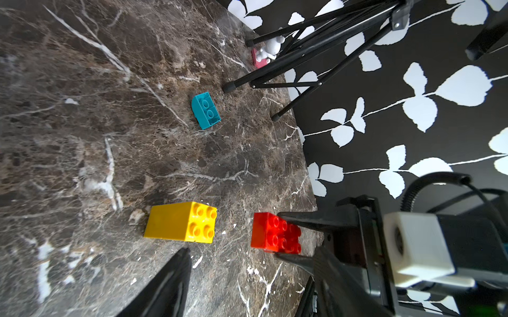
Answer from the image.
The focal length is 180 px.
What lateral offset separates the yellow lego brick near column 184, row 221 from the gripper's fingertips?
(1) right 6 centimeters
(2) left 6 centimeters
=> 2
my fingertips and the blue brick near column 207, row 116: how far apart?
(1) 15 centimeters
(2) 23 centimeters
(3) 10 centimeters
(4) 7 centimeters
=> 2
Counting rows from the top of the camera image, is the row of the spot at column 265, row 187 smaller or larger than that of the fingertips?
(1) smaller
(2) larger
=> 1
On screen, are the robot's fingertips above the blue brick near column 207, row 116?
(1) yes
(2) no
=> 2
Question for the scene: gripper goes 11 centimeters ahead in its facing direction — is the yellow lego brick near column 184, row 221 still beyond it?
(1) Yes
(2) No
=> 2
